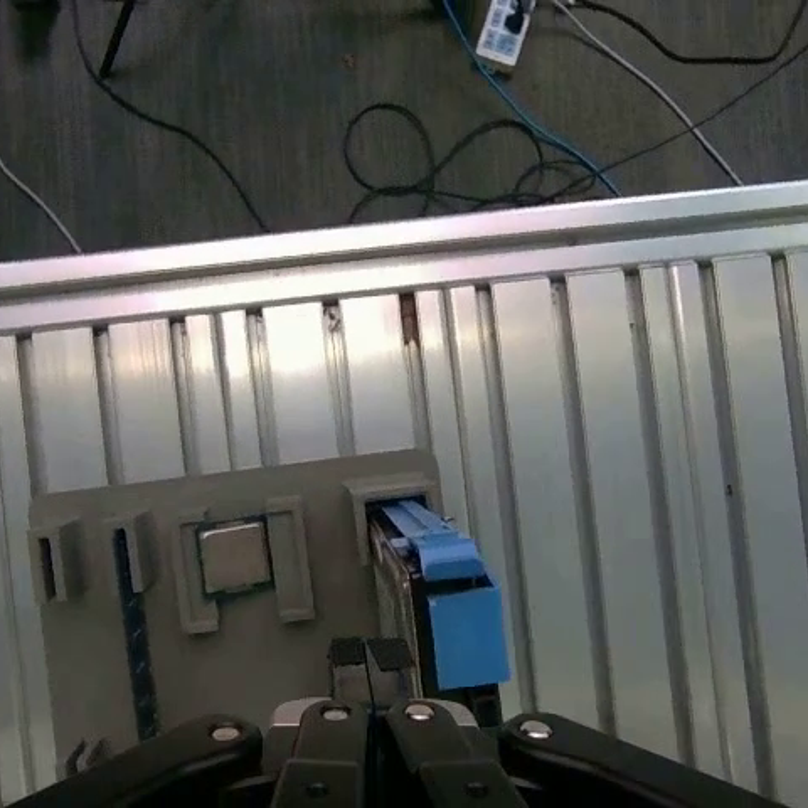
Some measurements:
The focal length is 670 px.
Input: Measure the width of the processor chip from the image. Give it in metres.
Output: 0.032 metres
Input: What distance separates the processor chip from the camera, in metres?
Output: 0.324 metres
